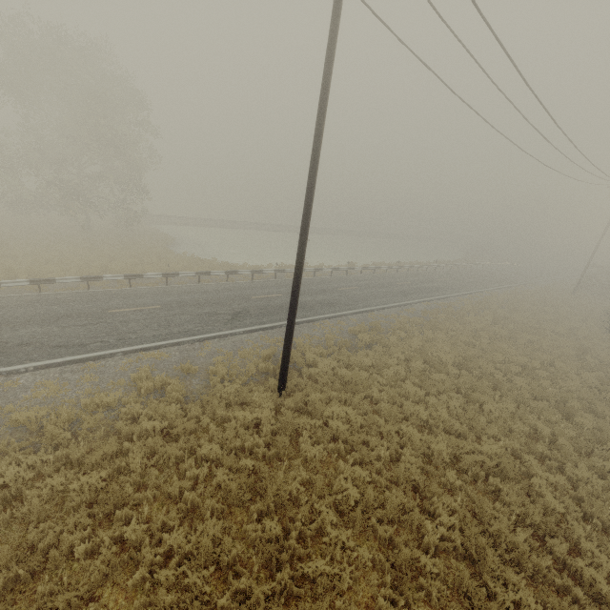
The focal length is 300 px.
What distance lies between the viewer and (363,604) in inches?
214

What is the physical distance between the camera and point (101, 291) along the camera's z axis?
16.5 metres

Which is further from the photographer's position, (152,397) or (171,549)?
(152,397)

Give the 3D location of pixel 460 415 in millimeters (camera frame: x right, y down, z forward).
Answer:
(5413, 3824, 10594)

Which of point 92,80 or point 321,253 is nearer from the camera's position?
point 92,80

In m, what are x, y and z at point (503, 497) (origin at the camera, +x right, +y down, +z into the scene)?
(4.95, 4.79, 7.60)

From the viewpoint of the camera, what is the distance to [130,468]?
7.26m

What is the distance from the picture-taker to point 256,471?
303 inches

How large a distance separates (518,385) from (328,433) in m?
9.49

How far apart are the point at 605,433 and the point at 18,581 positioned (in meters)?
15.7

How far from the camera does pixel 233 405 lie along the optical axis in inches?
384

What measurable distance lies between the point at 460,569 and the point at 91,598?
679cm

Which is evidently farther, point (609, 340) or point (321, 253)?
point (321, 253)

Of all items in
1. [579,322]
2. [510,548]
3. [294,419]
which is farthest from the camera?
[579,322]

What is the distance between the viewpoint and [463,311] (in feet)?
76.1

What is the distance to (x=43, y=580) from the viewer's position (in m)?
4.93

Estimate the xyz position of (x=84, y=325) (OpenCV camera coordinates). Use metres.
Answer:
(-9.03, 0.84, 12.48)

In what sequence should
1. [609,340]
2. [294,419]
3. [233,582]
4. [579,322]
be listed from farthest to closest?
[579,322] > [609,340] > [294,419] > [233,582]

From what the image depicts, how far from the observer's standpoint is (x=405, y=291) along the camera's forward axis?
2566 cm

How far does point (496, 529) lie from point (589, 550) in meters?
2.44

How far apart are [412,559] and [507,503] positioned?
3260 millimetres

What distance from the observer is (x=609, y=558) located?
6.67 m
